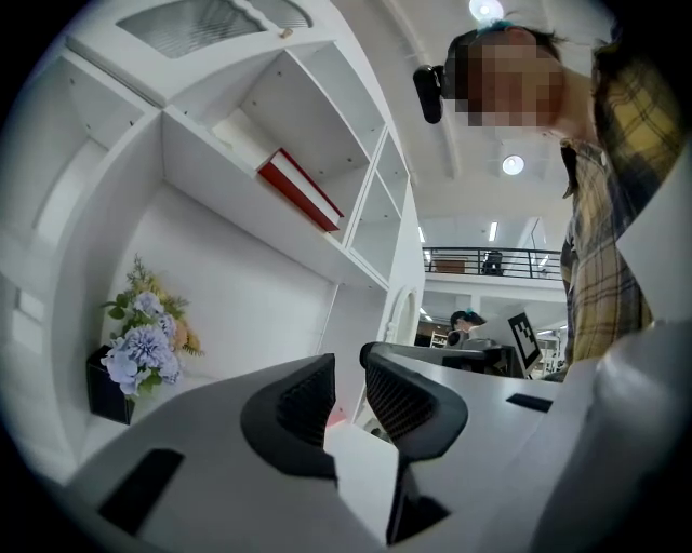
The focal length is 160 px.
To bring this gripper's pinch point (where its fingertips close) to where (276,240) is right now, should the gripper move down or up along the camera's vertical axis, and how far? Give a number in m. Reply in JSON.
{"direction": "up", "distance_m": 0.147}

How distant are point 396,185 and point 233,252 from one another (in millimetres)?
765

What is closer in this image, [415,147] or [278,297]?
[278,297]

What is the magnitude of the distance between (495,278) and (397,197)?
3.73 meters

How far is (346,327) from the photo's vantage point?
0.62 meters

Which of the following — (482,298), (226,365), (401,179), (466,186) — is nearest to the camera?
(226,365)

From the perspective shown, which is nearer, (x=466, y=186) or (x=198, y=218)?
(x=198, y=218)

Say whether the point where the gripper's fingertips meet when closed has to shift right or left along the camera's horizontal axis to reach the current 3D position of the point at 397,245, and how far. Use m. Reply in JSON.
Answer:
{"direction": "right", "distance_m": 0.189}

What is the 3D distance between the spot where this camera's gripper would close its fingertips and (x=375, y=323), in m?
0.49

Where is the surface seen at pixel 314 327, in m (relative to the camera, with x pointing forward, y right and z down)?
(0.627, -0.132, 0.209)

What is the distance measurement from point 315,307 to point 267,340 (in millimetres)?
219

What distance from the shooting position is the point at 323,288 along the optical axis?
663mm

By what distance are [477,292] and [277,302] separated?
13.177 ft

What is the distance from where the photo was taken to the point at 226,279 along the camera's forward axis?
36.8 centimetres

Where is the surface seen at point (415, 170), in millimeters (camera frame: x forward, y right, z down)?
(3555, 1742, -2688)

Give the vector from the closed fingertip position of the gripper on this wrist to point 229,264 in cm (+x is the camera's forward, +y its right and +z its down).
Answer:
(26.3, -31.4, -8.3)

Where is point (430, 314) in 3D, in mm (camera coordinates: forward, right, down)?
(4690, 2605, 1232)

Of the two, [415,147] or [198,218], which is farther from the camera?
[415,147]

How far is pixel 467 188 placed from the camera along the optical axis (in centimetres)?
341.8

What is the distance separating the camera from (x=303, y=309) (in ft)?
1.90

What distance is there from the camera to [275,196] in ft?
0.75

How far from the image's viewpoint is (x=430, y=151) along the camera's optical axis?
3.06 meters

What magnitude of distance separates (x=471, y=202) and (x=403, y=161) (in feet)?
14.98

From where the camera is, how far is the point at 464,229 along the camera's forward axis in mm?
4210

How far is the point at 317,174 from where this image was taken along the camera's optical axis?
0.53m

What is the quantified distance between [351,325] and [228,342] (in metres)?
0.42

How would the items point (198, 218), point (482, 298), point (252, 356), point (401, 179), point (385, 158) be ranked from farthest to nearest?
point (482, 298), point (401, 179), point (385, 158), point (252, 356), point (198, 218)
